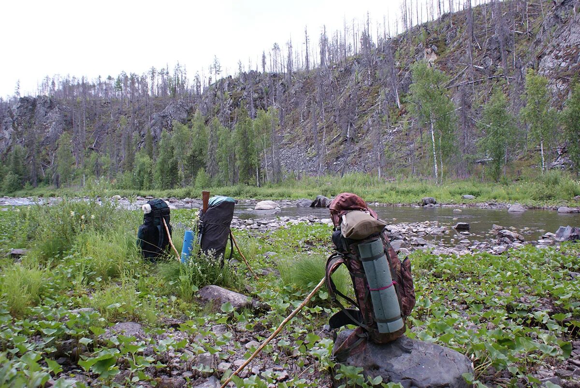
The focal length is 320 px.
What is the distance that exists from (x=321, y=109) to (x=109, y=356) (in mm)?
64763

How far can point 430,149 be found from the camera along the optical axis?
37156mm

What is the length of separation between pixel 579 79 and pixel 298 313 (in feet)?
128

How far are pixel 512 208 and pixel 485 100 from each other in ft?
96.1

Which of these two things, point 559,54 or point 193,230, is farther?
point 559,54

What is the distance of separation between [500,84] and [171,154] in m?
48.7

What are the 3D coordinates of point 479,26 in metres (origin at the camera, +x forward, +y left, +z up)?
(55.19, -32.75, 29.03)

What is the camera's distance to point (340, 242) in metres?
2.64

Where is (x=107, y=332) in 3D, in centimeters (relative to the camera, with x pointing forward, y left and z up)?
(304, 175, -132)

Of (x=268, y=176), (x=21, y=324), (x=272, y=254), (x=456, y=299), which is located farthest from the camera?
(x=268, y=176)

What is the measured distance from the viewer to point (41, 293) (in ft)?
12.0

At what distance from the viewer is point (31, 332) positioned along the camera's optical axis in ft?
8.89

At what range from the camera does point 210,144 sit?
4969 centimetres

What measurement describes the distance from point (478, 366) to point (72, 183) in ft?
253

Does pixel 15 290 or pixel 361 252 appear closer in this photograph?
pixel 361 252

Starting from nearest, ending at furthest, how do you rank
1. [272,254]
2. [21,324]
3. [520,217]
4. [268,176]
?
[21,324] < [272,254] < [520,217] < [268,176]

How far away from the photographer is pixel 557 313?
3.64 m

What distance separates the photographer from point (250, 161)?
45.7 meters

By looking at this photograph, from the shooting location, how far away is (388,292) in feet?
7.97

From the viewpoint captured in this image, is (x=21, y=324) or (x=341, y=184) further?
(x=341, y=184)

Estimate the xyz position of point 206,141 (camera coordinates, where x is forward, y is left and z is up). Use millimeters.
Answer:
(51031, 13343, 8354)

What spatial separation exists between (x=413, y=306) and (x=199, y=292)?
9.26ft

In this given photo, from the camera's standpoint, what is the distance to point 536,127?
27.2 meters
